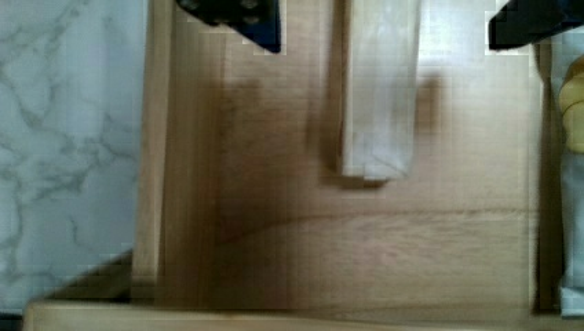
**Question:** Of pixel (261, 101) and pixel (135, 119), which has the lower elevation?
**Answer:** pixel (135, 119)

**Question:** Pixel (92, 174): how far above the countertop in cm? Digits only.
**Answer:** 0.0

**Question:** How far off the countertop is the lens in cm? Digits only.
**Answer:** 24.9

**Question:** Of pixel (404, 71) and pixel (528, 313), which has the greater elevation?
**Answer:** pixel (404, 71)

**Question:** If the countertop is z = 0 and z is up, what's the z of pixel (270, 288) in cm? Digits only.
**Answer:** 3.1

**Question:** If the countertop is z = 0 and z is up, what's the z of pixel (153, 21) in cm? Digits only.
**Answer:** 11.3

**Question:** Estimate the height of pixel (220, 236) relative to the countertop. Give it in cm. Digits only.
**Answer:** 3.1

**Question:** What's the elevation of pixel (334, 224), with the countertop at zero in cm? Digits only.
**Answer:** 2.9

